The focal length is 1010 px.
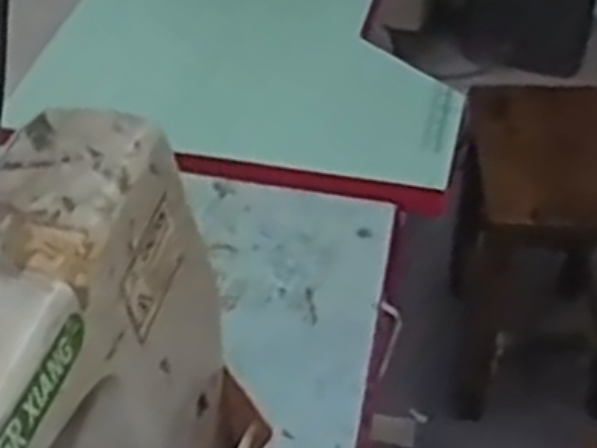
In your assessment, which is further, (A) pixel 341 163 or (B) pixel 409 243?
(B) pixel 409 243

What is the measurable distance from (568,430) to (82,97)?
0.897 meters

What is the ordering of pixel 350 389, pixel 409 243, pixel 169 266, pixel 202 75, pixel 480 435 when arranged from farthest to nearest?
pixel 480 435 → pixel 409 243 → pixel 202 75 → pixel 350 389 → pixel 169 266

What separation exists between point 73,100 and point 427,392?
27.56 inches

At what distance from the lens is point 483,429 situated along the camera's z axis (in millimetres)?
1612

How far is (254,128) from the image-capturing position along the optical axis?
1265mm

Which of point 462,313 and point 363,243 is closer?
point 363,243

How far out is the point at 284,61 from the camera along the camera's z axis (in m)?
1.190

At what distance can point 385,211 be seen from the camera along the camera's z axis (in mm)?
1004

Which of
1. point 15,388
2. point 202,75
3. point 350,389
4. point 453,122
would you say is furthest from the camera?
point 202,75

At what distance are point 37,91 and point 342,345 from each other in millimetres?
640

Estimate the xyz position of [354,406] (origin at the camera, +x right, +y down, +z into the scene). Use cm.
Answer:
(4.6, 15.0, 84.7)

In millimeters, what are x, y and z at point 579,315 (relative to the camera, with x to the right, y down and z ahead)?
(396, 128, 1463)

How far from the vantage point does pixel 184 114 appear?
1.297m

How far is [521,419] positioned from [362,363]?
2.629 feet

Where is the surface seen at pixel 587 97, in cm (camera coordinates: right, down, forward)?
(41.7, -18.3, 149.0)

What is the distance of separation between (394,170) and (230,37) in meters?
0.256

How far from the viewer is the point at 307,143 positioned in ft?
4.100

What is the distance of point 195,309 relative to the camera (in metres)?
0.556

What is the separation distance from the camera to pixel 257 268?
3.073 ft

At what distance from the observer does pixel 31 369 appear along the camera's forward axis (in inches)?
15.05

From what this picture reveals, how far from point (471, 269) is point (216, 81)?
1.480ft

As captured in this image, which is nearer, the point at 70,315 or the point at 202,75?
the point at 70,315
